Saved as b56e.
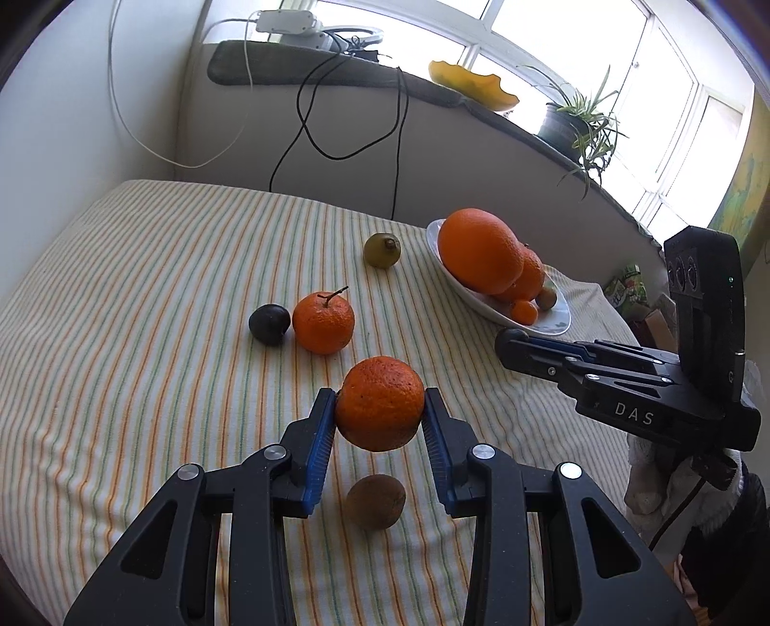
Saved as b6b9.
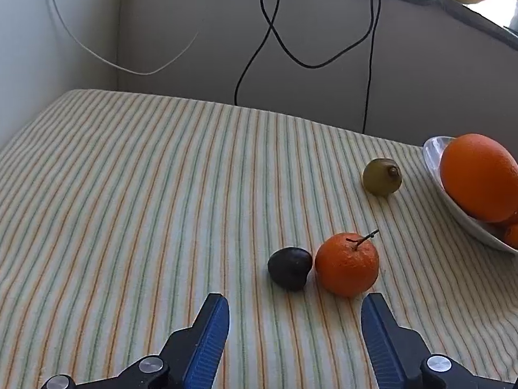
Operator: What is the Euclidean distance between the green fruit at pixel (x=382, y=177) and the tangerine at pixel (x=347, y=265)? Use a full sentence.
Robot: The distance from the green fruit at pixel (x=382, y=177) to the tangerine at pixel (x=347, y=265) is 109 mm.
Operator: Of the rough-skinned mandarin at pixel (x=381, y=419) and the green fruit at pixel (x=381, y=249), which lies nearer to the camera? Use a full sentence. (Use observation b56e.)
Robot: The nearer to the camera, of the rough-skinned mandarin at pixel (x=381, y=419) and the green fruit at pixel (x=381, y=249), is the rough-skinned mandarin.
